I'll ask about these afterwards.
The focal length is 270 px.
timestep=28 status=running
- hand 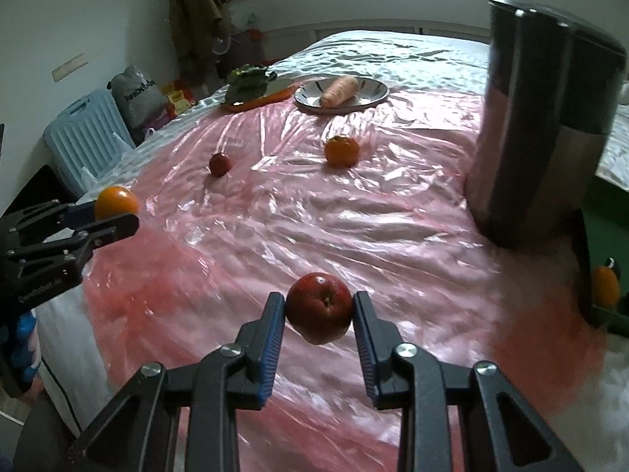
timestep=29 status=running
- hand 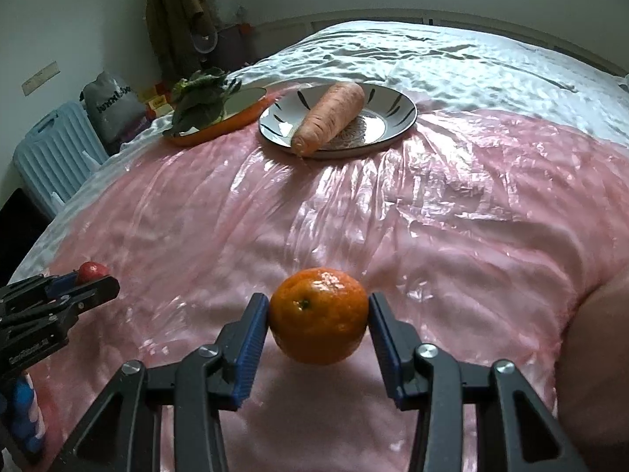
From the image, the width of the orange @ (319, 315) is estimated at 0.040 m.
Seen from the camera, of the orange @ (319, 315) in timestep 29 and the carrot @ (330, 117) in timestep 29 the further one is the carrot.
